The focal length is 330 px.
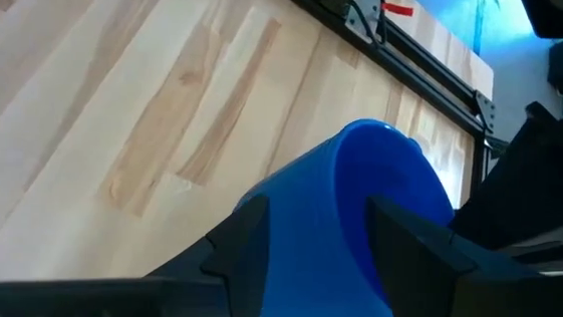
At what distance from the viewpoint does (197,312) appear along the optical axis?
0.041 meters

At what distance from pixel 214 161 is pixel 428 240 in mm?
291

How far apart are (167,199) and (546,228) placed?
28.8 centimetres

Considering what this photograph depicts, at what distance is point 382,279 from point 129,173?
0.272m

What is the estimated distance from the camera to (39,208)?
27.0 centimetres

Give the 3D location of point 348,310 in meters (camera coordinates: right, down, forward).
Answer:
(0.024, 0.054, 0.116)

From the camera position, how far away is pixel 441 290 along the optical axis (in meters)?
0.065

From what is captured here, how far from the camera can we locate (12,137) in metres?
0.271

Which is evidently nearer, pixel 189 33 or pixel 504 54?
pixel 189 33

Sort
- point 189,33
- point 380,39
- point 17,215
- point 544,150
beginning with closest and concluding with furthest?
point 544,150
point 17,215
point 189,33
point 380,39

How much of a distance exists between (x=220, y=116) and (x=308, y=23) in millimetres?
195

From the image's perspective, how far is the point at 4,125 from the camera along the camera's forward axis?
0.270m

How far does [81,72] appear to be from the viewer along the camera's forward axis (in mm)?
304

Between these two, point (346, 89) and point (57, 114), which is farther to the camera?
point (346, 89)

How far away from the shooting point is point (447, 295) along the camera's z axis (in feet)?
0.207

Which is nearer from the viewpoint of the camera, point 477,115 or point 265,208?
point 265,208

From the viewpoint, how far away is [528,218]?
120mm

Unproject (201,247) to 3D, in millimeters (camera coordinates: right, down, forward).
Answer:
(-16, 18, 68)

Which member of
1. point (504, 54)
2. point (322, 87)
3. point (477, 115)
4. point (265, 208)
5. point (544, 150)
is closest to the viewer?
point (265, 208)

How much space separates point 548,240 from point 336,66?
371mm

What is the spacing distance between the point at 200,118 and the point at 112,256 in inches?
5.96

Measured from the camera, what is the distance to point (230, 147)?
1.165 feet

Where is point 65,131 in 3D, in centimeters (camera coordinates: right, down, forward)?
(-18.7, -2.3, 28.9)
